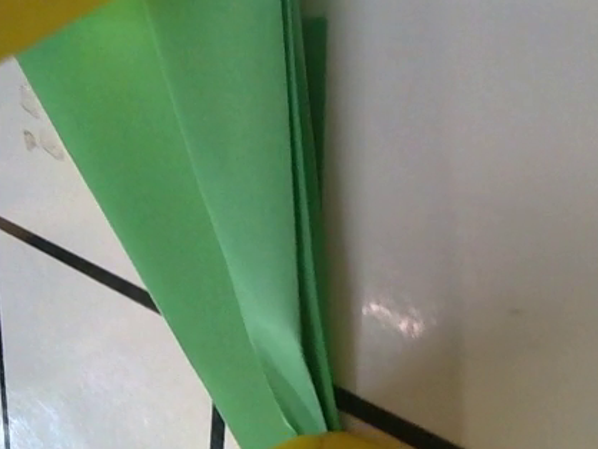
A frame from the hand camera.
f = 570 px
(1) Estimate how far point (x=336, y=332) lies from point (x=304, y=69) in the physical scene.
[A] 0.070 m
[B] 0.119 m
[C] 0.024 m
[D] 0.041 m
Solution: D
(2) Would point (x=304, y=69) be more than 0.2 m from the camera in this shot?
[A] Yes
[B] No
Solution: B
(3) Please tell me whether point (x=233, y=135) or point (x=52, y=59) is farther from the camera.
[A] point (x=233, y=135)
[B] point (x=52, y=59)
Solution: B
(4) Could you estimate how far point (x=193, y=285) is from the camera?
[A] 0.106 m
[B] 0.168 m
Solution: A
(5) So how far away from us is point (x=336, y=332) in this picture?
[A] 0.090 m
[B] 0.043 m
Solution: A
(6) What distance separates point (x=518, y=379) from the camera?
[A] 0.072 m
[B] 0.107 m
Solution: A
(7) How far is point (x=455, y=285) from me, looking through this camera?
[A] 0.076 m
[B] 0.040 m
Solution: A
